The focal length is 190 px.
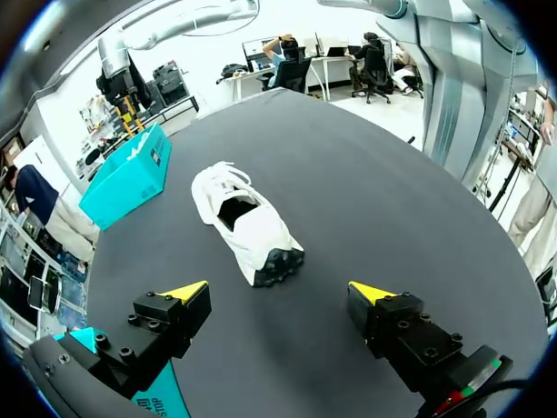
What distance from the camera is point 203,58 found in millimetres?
2103

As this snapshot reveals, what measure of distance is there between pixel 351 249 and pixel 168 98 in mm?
2867

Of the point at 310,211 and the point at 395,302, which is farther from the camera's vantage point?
the point at 310,211

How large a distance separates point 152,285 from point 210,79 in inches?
123.83

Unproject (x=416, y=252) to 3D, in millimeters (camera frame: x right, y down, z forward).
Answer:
(210, 65, 231)

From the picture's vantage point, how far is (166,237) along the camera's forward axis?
0.362 metres

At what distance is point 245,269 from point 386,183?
0.992 feet

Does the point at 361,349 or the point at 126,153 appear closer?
the point at 361,349

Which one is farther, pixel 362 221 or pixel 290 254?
pixel 362 221

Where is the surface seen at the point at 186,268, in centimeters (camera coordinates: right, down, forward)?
(-16.3, 10.5, 30.1)

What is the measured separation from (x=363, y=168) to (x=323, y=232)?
0.182 metres

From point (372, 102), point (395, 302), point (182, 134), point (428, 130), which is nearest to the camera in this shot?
point (395, 302)

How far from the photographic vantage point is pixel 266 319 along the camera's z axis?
0.223 metres

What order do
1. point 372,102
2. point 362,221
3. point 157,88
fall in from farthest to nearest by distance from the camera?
point 372,102 > point 157,88 > point 362,221

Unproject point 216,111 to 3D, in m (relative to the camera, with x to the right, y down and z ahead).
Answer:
(-0.337, -0.534, 0.914)

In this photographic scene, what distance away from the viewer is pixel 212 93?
254.8 cm

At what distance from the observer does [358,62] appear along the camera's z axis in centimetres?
229.8

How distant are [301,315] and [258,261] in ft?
0.309

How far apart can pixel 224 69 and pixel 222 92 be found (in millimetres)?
400

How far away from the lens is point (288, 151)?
468 millimetres

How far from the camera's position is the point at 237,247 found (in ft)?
0.699

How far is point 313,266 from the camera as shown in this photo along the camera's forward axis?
0.857 feet

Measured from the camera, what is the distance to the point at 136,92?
1.436 m
